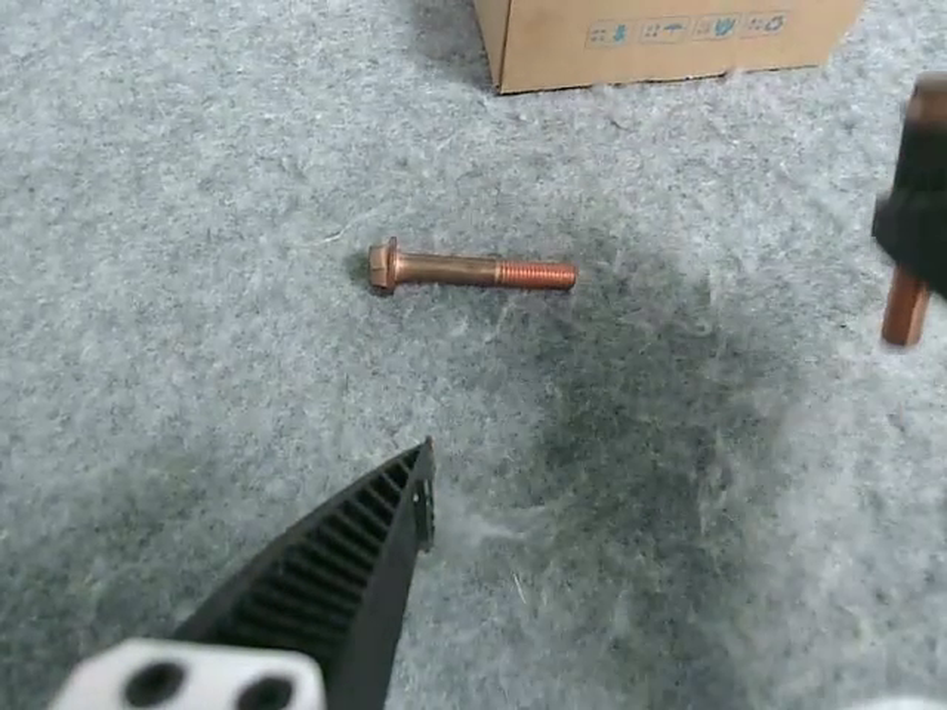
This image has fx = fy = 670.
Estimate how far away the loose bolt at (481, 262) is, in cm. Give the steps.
Physical size ≈ 6.9 cm
Endpoints: (369, 264), (559, 262)
Size in pixels = √((559 - 369)² + (264 - 262)²) = 190 px
Distance = focal length × physical size / size in pixels = 670 × 6.9 / 190 = 24.3 cm
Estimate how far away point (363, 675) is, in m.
0.09
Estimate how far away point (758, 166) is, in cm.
27.6
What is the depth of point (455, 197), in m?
0.26
